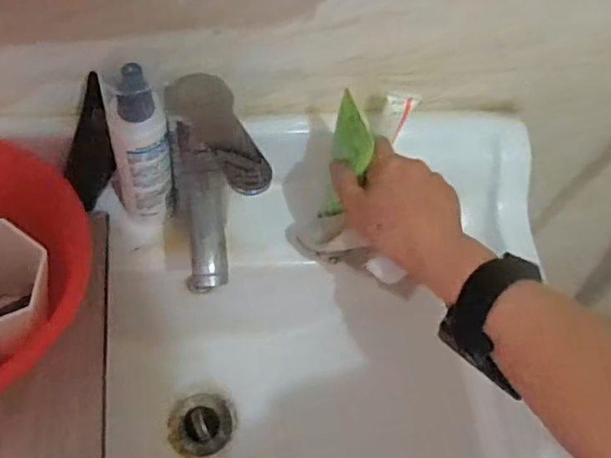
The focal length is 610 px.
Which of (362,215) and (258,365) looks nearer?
(362,215)

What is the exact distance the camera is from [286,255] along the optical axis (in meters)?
0.622

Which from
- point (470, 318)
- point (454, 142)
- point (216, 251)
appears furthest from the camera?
point (454, 142)

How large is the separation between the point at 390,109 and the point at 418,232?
0.144 meters

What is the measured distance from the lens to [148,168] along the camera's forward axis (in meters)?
0.477

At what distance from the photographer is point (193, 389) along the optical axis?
63.0cm

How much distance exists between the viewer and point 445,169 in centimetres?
61.0

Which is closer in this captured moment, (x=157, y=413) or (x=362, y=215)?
(x=362, y=215)

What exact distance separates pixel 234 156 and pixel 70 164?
0.650ft

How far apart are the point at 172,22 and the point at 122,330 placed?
0.312 metres

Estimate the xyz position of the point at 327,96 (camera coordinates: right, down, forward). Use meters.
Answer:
(0.019, -0.121, 0.557)

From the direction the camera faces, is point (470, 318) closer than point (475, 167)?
Yes

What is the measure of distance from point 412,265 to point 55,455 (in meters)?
0.295

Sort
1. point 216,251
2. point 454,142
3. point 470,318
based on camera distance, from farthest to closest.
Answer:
point 454,142
point 216,251
point 470,318

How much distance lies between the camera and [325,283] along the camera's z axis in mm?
621

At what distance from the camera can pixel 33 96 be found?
0.507m

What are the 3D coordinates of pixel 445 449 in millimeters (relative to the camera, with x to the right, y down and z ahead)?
(110, 178, 544)

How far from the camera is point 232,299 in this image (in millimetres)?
631

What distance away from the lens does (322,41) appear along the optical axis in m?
0.497

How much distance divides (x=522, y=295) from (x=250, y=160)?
0.607 ft

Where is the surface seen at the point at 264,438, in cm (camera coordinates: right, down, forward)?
(-4.3, 20.2, 61.7)

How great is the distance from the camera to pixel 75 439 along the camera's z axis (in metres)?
0.459

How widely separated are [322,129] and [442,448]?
286 mm
